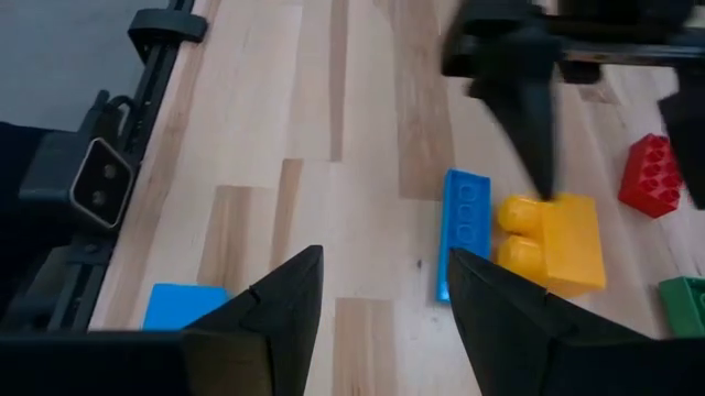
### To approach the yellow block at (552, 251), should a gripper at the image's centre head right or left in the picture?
right

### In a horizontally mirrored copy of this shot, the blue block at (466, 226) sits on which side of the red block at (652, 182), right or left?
right

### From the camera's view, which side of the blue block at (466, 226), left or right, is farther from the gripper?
right

